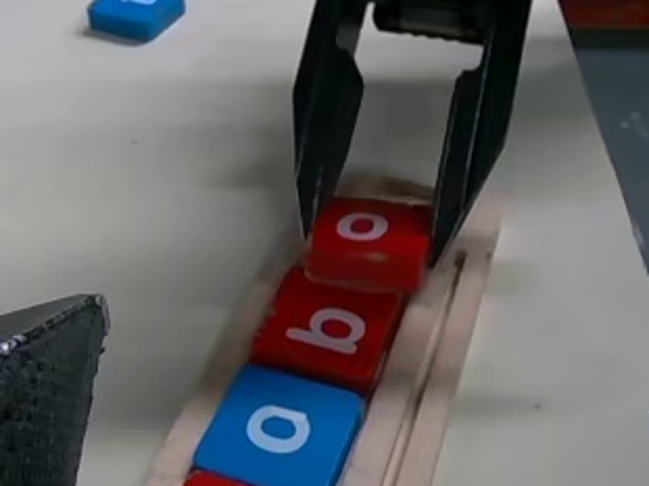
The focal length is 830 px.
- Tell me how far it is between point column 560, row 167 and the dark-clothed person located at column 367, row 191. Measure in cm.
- This photo doesn't show any dark-clothed person.
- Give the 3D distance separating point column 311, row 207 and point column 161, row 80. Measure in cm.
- Around 11.8 cm
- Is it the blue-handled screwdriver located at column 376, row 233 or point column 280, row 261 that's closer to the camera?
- I don't see the blue-handled screwdriver anywhere in the frame.
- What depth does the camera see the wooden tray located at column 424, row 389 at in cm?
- Around 20.3 cm
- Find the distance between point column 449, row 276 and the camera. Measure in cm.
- Around 23.4 cm
